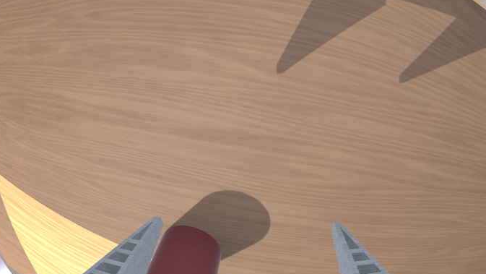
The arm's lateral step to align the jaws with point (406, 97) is 4.5 inches to the right.
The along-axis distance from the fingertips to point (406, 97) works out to 3.2 inches.
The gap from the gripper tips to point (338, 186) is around 4.3 inches.
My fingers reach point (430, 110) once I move 5.5 inches to the right, 1.3 inches up and 3.2 inches forward.
